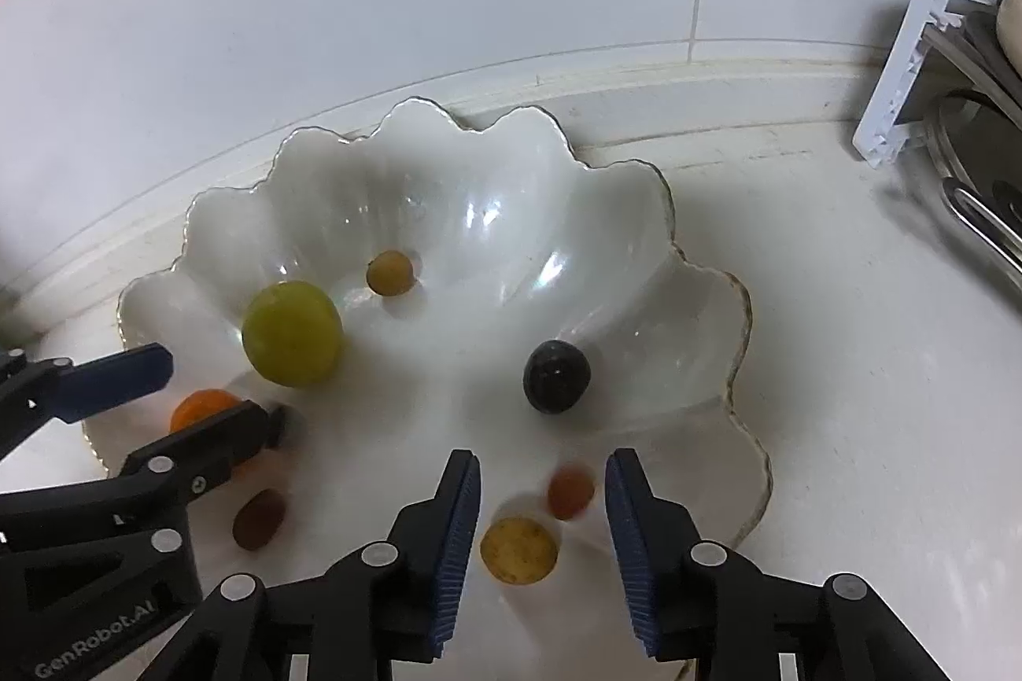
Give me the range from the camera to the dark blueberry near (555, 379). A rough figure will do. 19 cm.
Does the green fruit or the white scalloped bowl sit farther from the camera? The white scalloped bowl.
